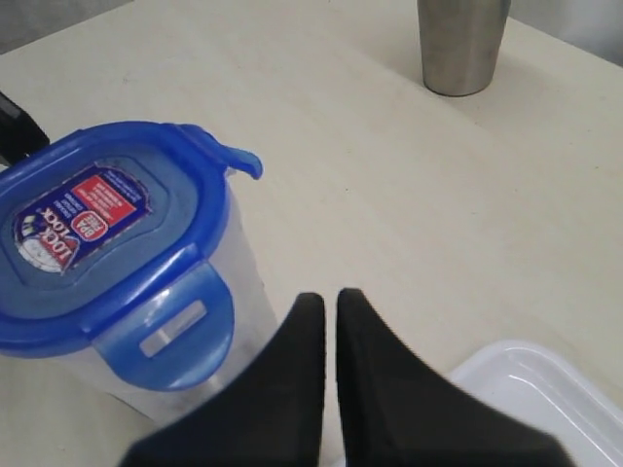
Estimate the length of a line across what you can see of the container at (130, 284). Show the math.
Real size ≈ 9.4 cm
Edges: (138, 122), (138, 410)
Size in pixels = 410 − 122 = 288 px
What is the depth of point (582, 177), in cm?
35.9
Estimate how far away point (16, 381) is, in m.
0.315
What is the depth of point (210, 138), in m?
0.158
